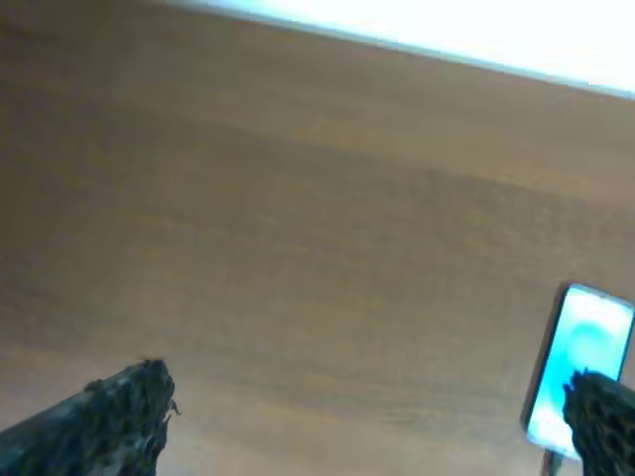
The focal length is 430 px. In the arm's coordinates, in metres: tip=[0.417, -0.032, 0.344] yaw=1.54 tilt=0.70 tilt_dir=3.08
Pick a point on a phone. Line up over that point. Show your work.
Phone: at (577, 364)
Spot straight below the gripper: (364, 354)
Error right in the picture ~ 0.219 m
Error up in the picture ~ -0.007 m
Picture right, in the arm's axes = (cos(yaw), sin(yaw)) = (cos(1.54), sin(1.54)) = (0.031, 1.000)
Picture up, in the arm's axes = (-sin(yaw), cos(yaw)) = (-1.000, 0.031)
Move = error right * picture right + error up * picture up = 0.219 * (0.031, 1.000) + (-0.007) * (-1.000, 0.031) = (0.014, 0.219) m
Target = tip + move = (0.417, -0.032) + (0.014, 0.219) = (0.431, 0.187) m
Length of the move = sqrt(0.014**2 + 0.219**2) = 0.219 m
Lined up before moving (within 0.02 m)? 0.219 >= 0.02, so no
